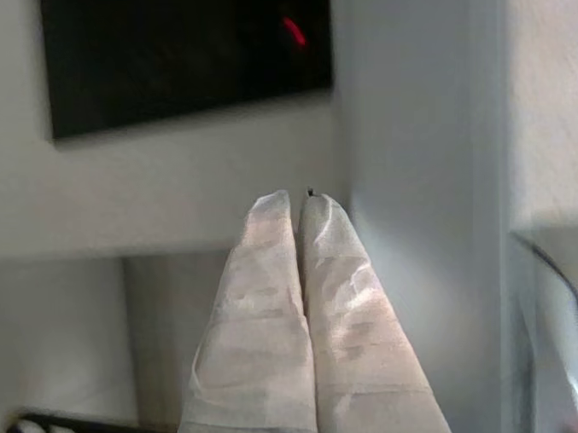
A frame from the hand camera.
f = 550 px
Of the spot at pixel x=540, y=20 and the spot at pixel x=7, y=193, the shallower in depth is the spot at pixel x=540, y=20.
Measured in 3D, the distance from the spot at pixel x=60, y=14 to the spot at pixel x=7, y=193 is 162 mm.
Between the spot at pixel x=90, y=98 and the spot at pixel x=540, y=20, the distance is 320 mm.
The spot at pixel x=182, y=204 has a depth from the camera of 414 mm.
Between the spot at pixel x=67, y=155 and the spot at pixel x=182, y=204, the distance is 115 mm.
